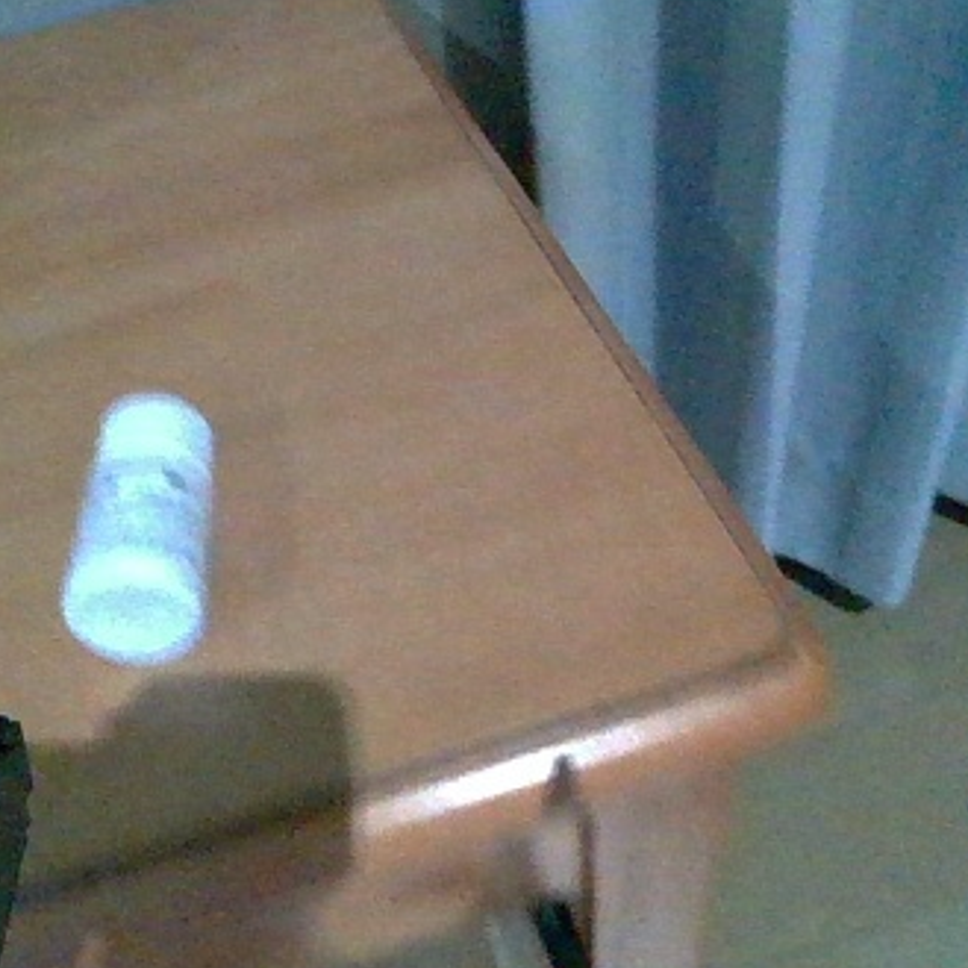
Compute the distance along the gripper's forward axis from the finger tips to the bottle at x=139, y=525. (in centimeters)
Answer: 14.4 centimeters
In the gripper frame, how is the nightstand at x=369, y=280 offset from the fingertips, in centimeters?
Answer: left: 1.9 centimeters; down: 5.1 centimeters; forward: 26.9 centimeters
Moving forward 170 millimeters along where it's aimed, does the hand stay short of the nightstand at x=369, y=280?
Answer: yes
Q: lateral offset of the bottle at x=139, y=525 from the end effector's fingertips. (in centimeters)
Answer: left: 6.6 centimeters
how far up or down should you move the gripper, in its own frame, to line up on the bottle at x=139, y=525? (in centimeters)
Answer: down: 6.3 centimeters
